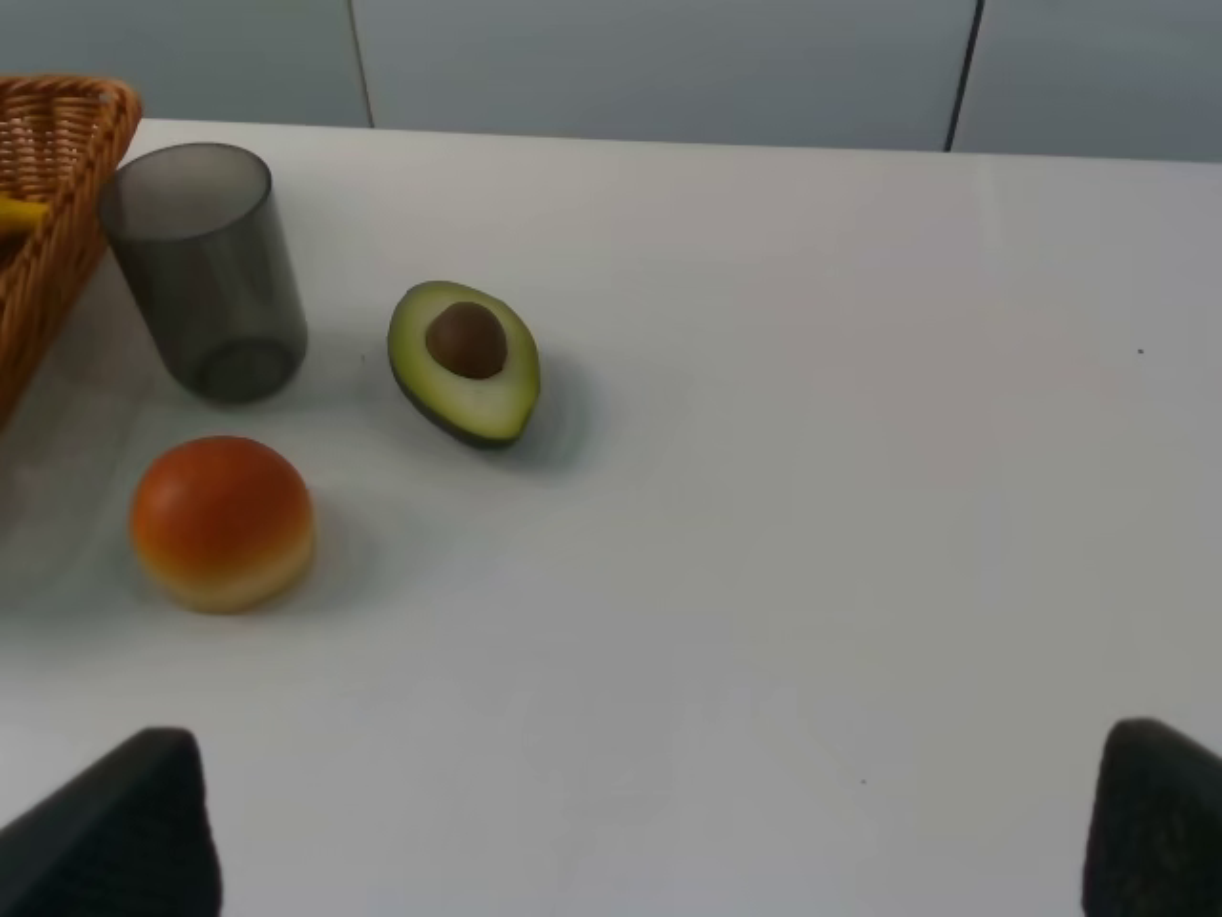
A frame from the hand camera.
width check, the cup at x=207, y=268 vs 3.8 centimetres: is it wider
Return a boolean.
Answer: True
how big is the cup at x=207, y=268 lengthwise
Answer: 8.7 centimetres.
What's the depth of the cup at x=207, y=268 in this frame?
Answer: 36.0 centimetres.
